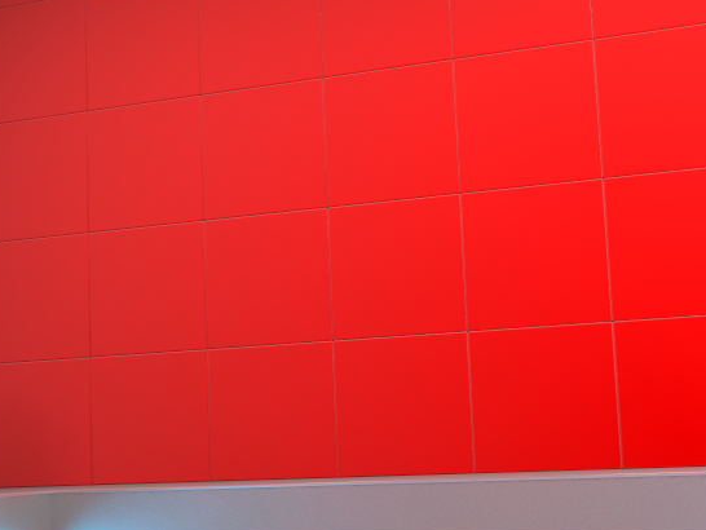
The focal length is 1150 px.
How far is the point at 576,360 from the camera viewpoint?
396cm

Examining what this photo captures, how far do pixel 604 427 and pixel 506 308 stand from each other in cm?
53

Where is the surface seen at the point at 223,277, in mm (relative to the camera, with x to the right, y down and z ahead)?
(-497, 48, 4370)

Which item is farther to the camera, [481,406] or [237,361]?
[237,361]

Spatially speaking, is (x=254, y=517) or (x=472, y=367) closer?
(x=254, y=517)

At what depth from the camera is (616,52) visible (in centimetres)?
408

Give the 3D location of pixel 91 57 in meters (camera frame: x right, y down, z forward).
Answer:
(-1.06, -0.84, 4.67)

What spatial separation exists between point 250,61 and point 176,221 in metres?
0.68

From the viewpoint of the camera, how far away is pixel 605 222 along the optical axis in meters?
4.01

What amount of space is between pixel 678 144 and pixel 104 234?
2.19 meters

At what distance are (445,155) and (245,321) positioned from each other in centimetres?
97

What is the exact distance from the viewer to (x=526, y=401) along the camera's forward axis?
3982mm

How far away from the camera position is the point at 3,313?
4617mm

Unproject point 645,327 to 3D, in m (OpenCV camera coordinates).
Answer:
(0.99, 0.21, 3.91)

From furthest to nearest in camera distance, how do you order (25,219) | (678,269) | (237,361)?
1. (25,219)
2. (237,361)
3. (678,269)

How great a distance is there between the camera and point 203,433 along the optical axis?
4295mm

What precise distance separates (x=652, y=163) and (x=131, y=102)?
203 centimetres

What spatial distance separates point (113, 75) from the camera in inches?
182

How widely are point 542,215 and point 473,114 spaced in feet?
1.48

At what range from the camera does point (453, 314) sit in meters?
4.10

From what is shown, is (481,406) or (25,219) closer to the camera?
(481,406)

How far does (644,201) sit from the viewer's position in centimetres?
397

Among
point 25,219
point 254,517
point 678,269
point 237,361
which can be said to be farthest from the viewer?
point 25,219
